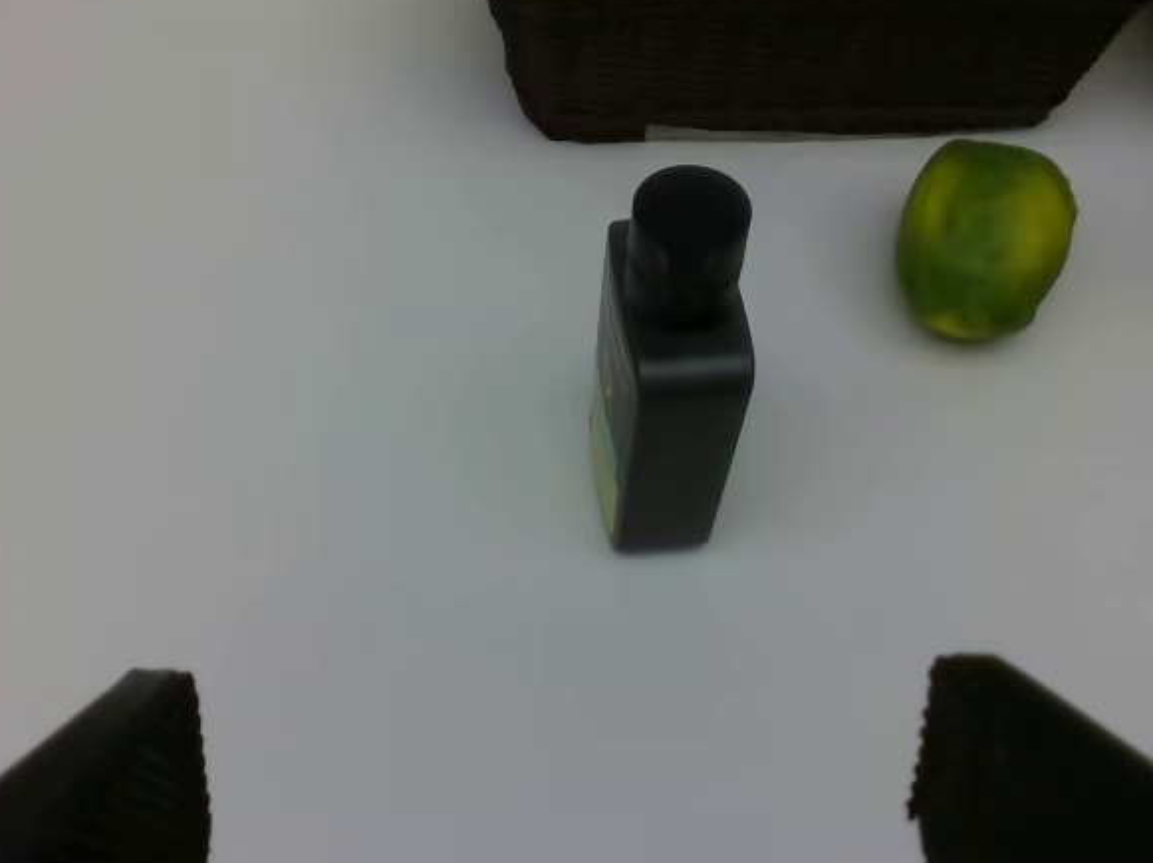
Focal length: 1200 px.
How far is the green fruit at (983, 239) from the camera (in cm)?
46.2
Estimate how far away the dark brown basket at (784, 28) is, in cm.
47.5
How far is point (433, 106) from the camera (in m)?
0.55
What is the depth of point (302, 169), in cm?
52.1
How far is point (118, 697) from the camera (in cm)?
11.1
